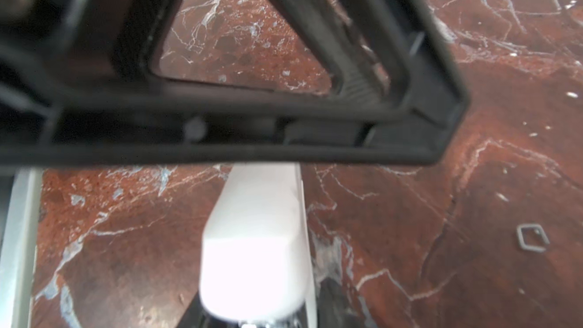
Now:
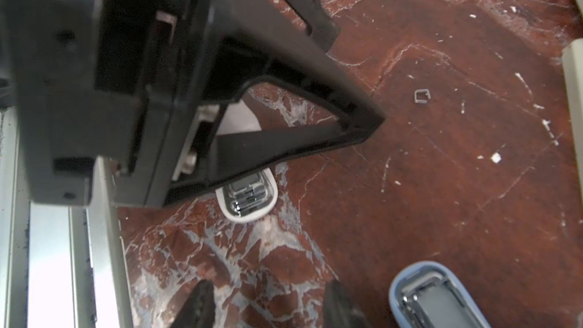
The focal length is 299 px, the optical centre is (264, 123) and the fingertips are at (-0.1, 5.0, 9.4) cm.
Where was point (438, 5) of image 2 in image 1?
[515, 78]
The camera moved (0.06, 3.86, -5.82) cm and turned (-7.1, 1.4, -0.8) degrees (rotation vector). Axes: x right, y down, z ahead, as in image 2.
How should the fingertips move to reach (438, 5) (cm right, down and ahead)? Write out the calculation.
In image 1: (515, 78)
Lens distortion: small
With the camera's turn undone = (515, 78) rotated by (7.1, -1.4, 0.8) degrees = (510, 44)
Parallax in x = 510 - 438 = 72 px
Pixels from centre = 510 - 264 = 246 px
Depth = (focal length * move right - pixels from centre * move ahead) / parallax = (299 * 0.06 - 246 * (-5.82)) / 72 = (17.94 - (-1431.72)) / 72 = 1449.66 / 72 = 20.1 cm
Right of the camera ≈ 11.8 cm
Down from the camera ≈ -7.5 cm
Offset = (right, down, depth) - fingertips = (11.8, -7.5, 20.1) - (-0.1, 5.0, 9.4) = (11.9, -12.5, 10.7) cm
Between the fingers? no
